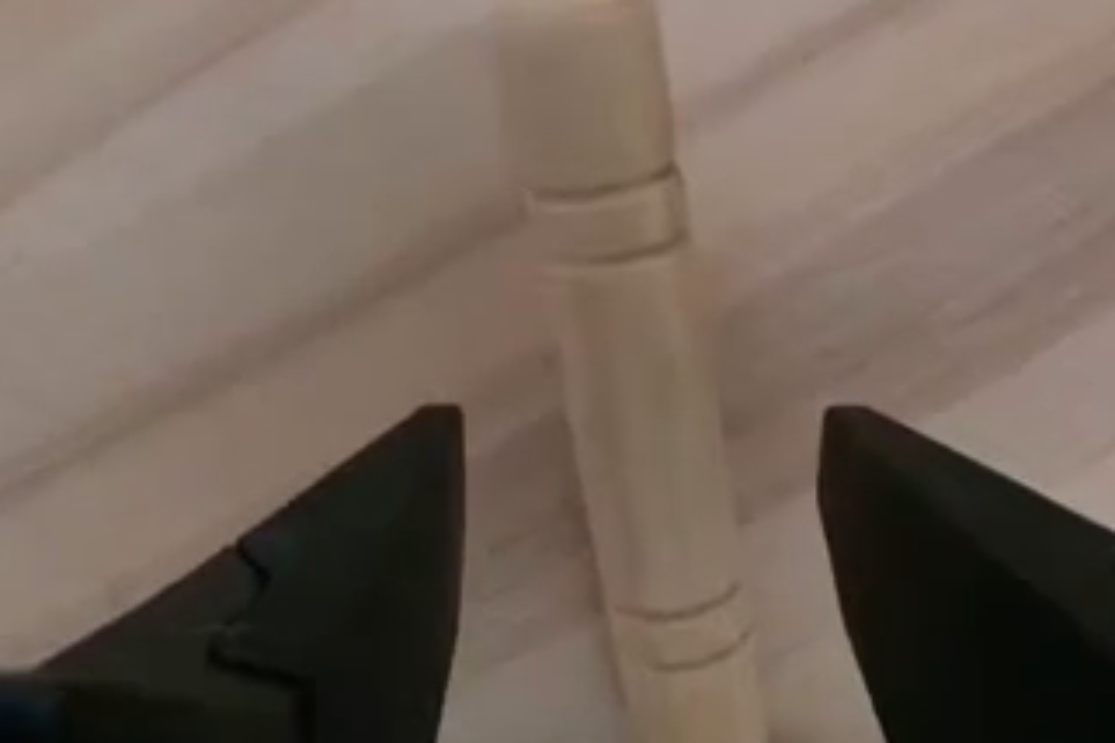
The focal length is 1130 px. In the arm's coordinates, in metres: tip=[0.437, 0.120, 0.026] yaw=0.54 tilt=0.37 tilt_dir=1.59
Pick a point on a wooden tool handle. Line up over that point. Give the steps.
Wooden tool handle: at (626, 383)
Spot straight below the gripper: (617, 442)
Gap right in the picture ≈ 0.001 m
Gap up in the picture ≈ 0.007 m
Picture right, in the arm's axes = (cos(yaw), sin(yaw)) = (cos(0.54), sin(0.54)) = (0.858, 0.514)
Picture up, in the arm's axes = (-sin(yaw), cos(yaw)) = (-0.514, 0.858)
Move = gap right × picture right + gap up × picture up = 0.001 × (0.858, 0.514) + 0.007 × (-0.514, 0.858) = (-0.003, 0.007) m
Target = tip + move = (0.437, 0.120) + (-0.003, 0.007) = (0.434, 0.127) m
Length of the move = √((-0.003)² + 0.007²) = 0.008 m
Already lined up (within 0.02 m)? 0.008 < 0.02, so yes
